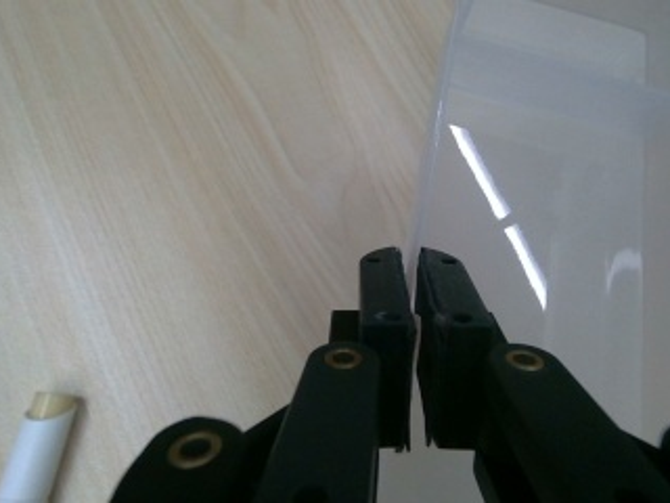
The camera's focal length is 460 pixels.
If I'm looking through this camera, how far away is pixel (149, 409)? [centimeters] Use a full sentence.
Measured from the camera, pixel (149, 409) is 15 cm away.
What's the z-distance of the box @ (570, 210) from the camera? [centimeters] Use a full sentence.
Relative to the camera, the box @ (570, 210) sits at a depth of 21 cm.
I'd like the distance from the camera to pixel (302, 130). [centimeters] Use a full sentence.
Relative to the camera, pixel (302, 130) sits at a depth of 19 cm.
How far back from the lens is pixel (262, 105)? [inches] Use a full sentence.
The z-distance from the camera to pixel (262, 105) is 8 in.
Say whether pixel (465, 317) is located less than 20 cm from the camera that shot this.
Yes.
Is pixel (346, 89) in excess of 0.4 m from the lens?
No.
